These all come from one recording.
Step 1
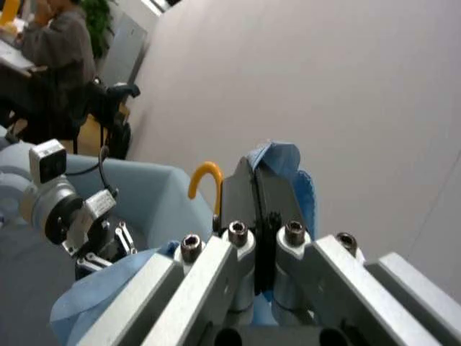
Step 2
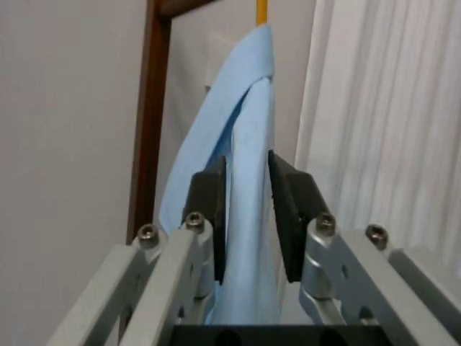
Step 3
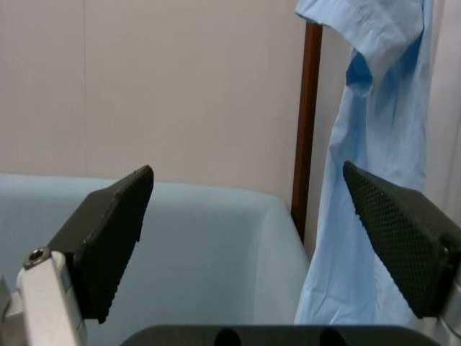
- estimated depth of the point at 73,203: 27.3 inches
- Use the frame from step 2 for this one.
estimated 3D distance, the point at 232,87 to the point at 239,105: 0.4 inches
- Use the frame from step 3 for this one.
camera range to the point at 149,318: 27.4 inches
